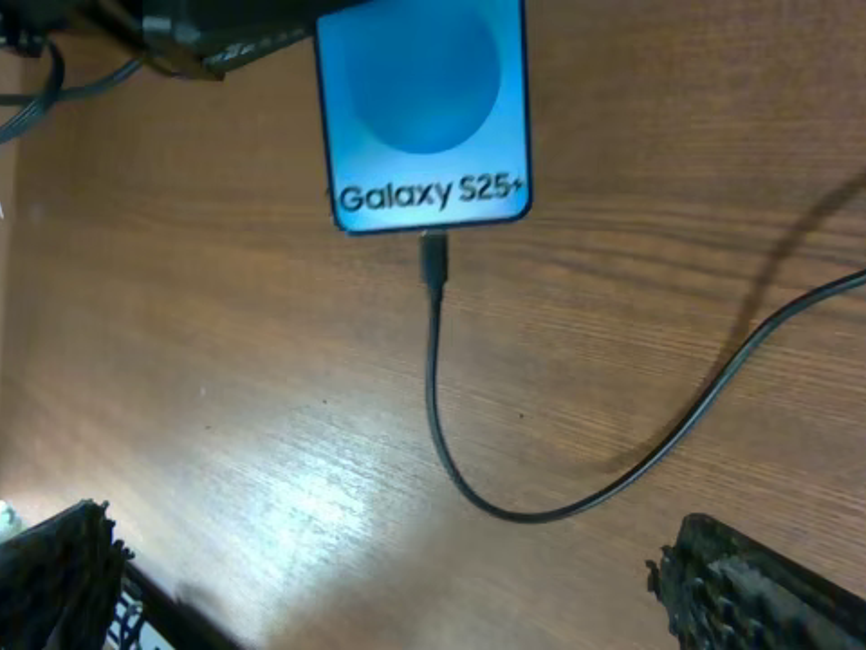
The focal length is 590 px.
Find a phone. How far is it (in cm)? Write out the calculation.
Location: (421, 60)
Edge pixels: (324, 118), (528, 109)
Size in the image = sqrt((528 - 324)^2 + (118 - 109)^2) = 204 px
Actual size: about 7.3 cm
Distance = focal length * actual size / size in the image = 590 * 7.3 / 204 = 21.1 cm
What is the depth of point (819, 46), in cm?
22.2
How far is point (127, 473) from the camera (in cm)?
55.3
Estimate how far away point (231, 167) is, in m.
0.46
